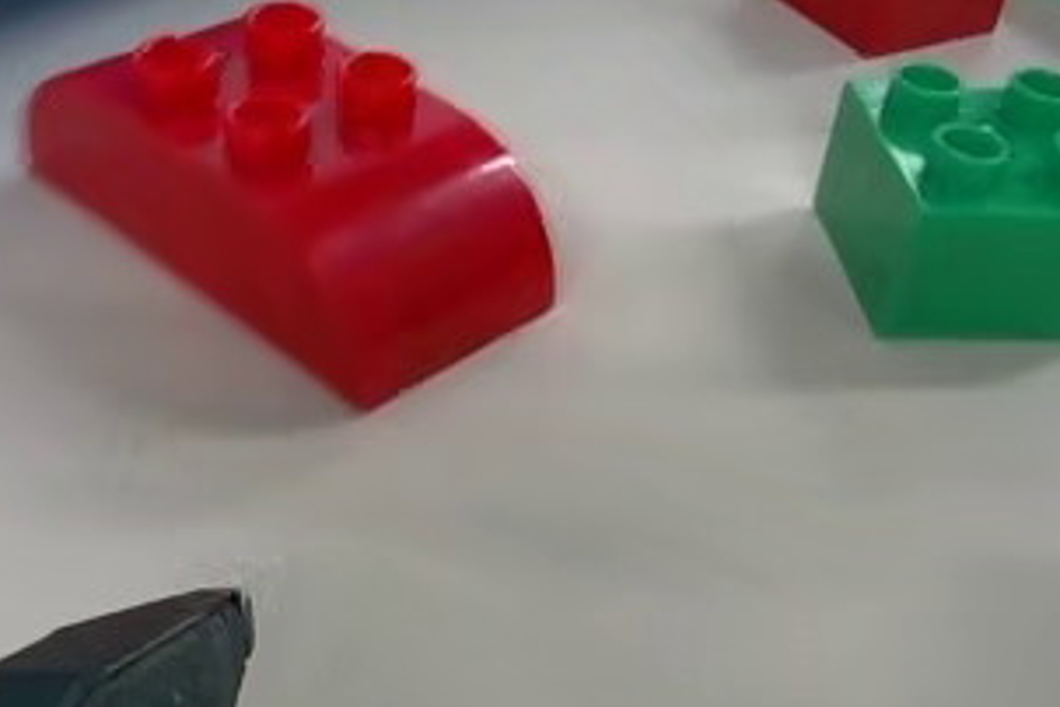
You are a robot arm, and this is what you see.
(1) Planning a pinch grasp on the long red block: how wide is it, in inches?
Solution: 1.4
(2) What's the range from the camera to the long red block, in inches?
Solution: 5.7
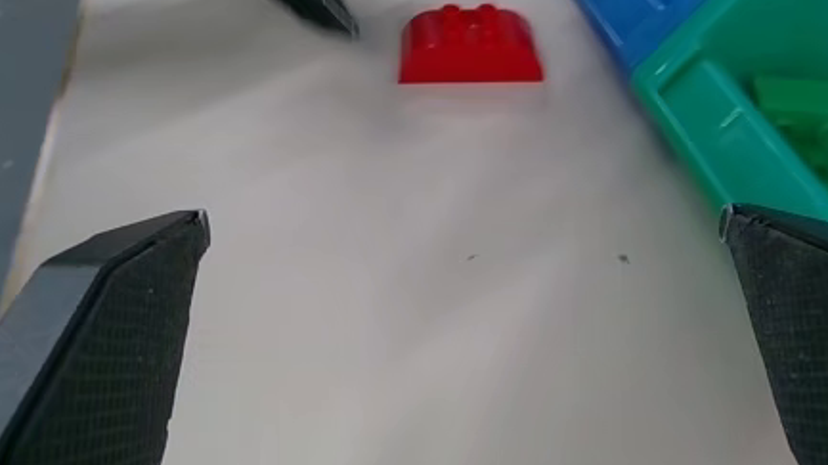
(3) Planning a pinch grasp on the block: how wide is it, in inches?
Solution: 1.3
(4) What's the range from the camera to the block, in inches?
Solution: 12.6
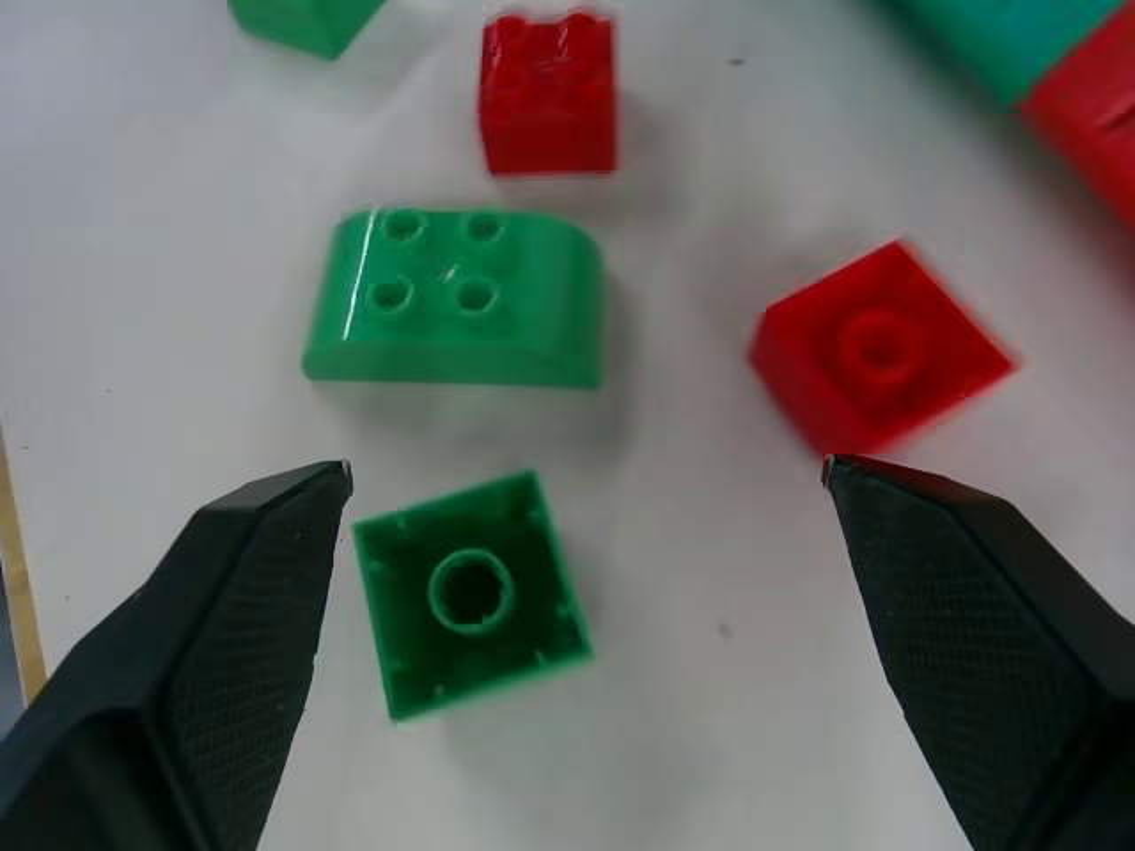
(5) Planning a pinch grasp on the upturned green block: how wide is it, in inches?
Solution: 1.3
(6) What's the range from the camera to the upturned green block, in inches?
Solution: 4.7
